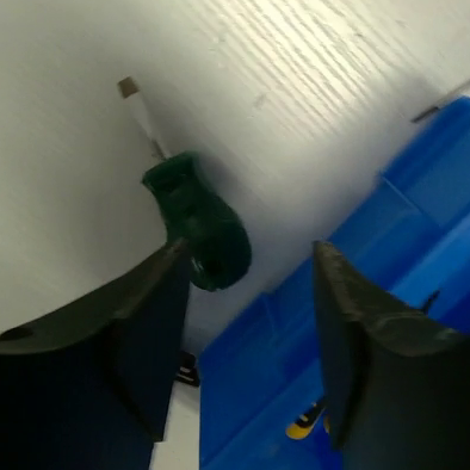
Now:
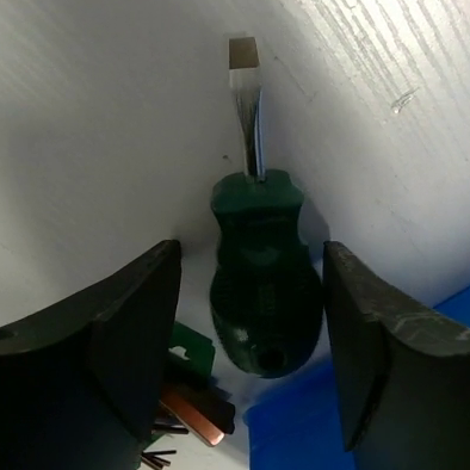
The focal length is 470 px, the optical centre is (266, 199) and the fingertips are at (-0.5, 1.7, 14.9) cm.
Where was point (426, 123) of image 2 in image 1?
[278, 114]
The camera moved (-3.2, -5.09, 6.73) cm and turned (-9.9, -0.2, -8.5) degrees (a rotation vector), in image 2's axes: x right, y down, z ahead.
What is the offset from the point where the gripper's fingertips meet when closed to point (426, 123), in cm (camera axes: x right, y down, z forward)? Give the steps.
Same point in image 1: (278, 114)
Lens distortion: small
With the camera's turn undone = (278, 114) rotated by (9.9, 0.2, 8.5) degrees = (299, 30)
Disparity in x = 299 - 426 = -127 px
Pixels from centre = 299 - 266 = 33 px
Depth = (focal length * move right - pixels from centre * move ahead) / disparity = (470 * (-3.2) - 33 * 6.73) / (-127) = (-1504 - 222.09) / (-127) = -1726.09 / (-127) = 13.6 cm
Right of the camera = (x - centre x) * depth / focal length = (426 - 266) * 13.6 / 470 = 4.6 cm
Down from the camera = (y - centre y) * depth / focal length = (123 - 199) * 13.6 / 470 = -2.2 cm
Offset = (right, down, depth) - fingertips = (4.6, -2.2, 13.6) - (-0.5, 1.7, 14.9) = (5.1, -3.9, -1.3) cm
Between the fingers? no
